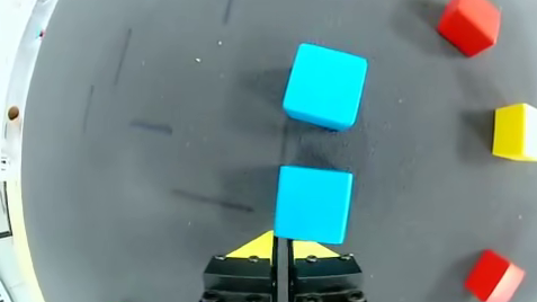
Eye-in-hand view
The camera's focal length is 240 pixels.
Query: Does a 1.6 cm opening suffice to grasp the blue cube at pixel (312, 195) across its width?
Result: No.
